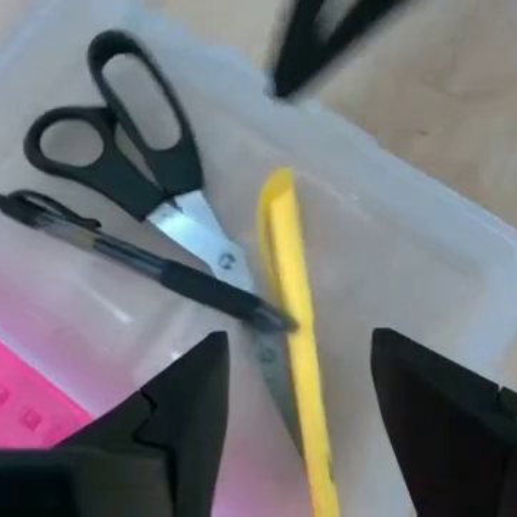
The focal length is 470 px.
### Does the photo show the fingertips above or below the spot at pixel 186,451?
above

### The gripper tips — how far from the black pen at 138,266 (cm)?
9.4 cm

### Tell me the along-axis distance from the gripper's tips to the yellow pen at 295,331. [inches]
2.2 in

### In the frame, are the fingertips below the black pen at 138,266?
yes

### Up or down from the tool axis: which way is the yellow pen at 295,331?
down

